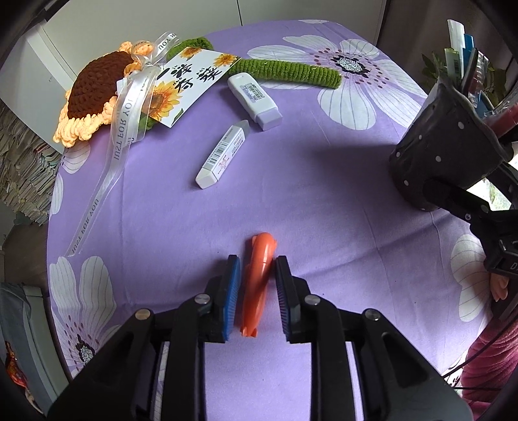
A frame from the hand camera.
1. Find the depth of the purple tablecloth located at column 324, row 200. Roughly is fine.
14 centimeters
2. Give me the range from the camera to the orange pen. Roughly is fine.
11 centimeters
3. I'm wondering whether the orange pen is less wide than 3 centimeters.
yes
